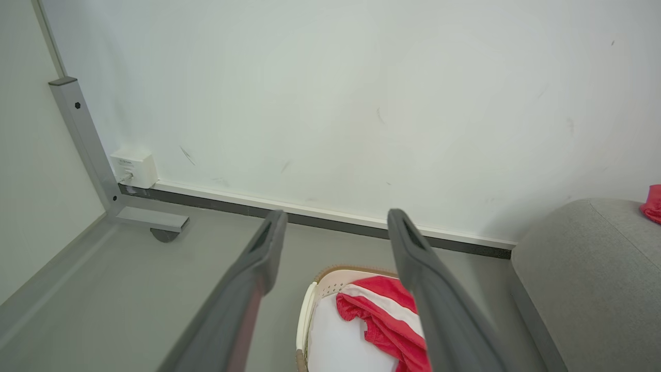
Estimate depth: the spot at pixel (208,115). Close to 61.2 cm.
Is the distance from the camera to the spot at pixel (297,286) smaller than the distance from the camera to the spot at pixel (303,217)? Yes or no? yes
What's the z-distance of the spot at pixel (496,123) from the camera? The camera is 56.8 cm from the spot at pixel (496,123).
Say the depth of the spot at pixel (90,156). It's about 50.3 cm away.
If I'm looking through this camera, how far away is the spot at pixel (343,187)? 70.6 cm or so.
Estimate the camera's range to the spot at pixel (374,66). The depth is 52.2 cm.
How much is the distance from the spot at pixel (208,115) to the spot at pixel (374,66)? 40.7 cm
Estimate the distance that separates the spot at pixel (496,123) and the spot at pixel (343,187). Close to 39.8 cm.
